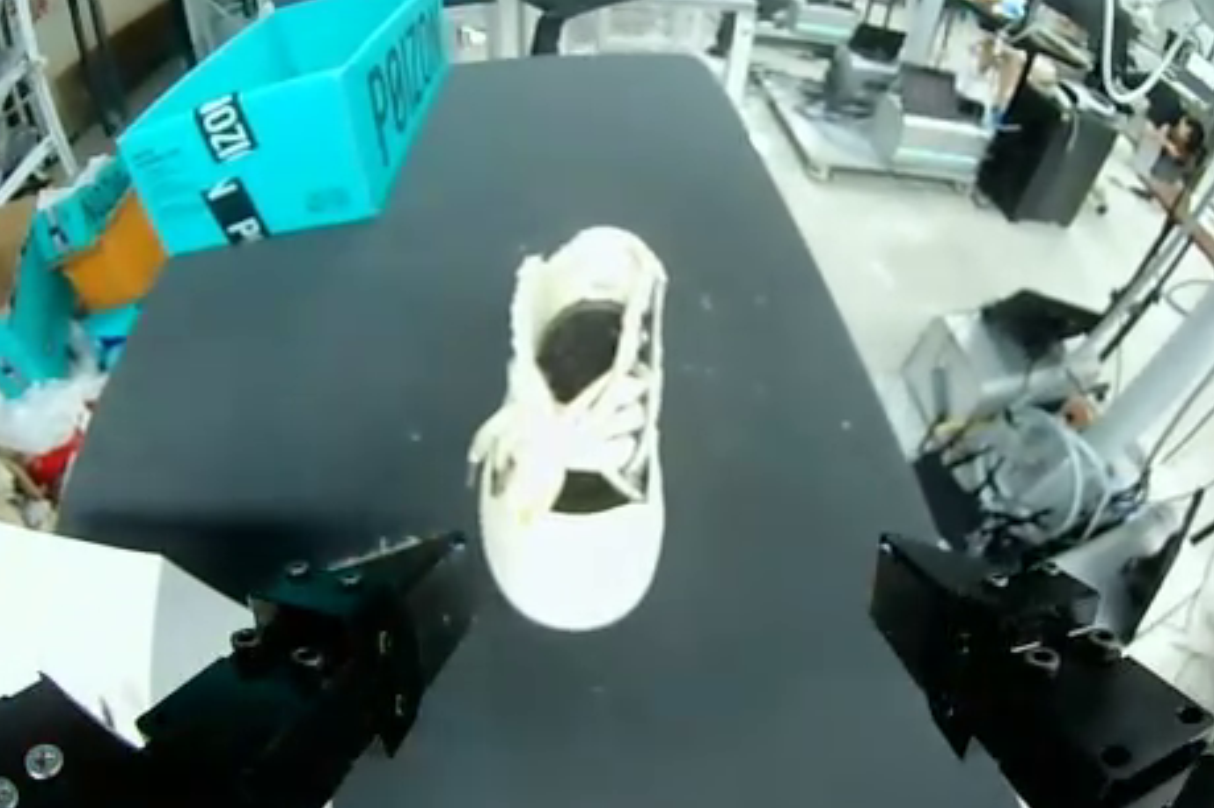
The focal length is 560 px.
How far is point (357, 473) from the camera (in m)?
0.31
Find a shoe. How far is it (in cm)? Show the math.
Location: (574, 455)
Edges: (479, 427), (658, 429)
Span in pixels = √((658 - 479)² + (429 - 427)²) = 179 px
True span ≈ 8.9 cm
Depth = focal length × true span / span in pixels = 560 × 8.9 / 179 = 27.8 cm
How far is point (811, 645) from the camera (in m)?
0.27
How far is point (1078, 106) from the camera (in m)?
1.53
